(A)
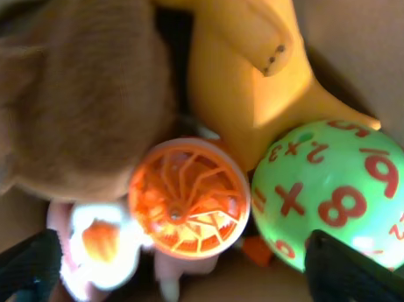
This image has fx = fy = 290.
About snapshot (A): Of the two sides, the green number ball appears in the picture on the right.
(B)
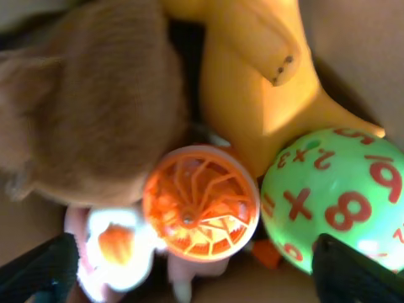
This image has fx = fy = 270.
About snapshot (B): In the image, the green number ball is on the right.
